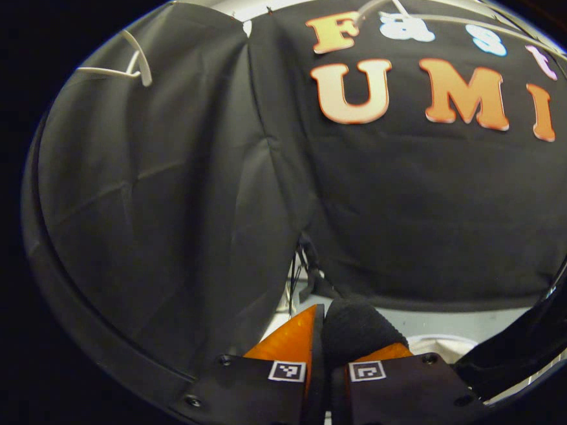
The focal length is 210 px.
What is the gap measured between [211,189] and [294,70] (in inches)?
27.86

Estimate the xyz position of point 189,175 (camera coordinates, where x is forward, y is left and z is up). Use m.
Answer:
(0.663, 0.333, 0.143)

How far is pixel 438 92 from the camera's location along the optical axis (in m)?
0.452

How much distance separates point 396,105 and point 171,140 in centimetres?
79.3

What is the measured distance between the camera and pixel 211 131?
713mm

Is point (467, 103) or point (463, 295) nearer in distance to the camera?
point (467, 103)

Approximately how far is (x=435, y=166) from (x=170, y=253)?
99.0 cm

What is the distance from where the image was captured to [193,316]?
0.660 metres

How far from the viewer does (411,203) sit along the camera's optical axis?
0.692 m

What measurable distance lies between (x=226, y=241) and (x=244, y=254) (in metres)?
0.120

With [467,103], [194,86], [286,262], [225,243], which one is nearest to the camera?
[467,103]

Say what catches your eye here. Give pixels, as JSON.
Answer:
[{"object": "bare white hanger", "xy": [136, 66]}, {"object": "black garment", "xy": [361, 328]}, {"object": "white rail", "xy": [452, 22]}, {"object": "dark band", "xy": [529, 338]}]

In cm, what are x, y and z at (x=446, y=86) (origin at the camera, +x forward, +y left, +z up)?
(42.0, -53.1, 51.8)

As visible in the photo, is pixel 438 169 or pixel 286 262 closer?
pixel 438 169

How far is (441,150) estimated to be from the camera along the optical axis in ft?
1.802

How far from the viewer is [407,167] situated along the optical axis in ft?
2.133

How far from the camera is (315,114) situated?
80.6 centimetres

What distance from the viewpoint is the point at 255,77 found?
2.593 ft
